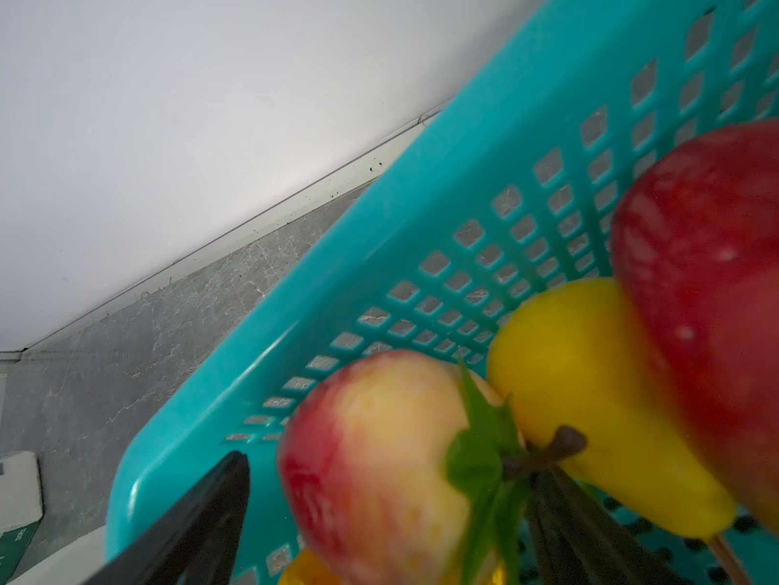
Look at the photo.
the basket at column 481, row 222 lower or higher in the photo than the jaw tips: higher
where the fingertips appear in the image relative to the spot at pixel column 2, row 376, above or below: below
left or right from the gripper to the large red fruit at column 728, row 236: right
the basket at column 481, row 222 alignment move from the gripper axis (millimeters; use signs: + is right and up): (24, 65)
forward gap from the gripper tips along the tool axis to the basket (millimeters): 12
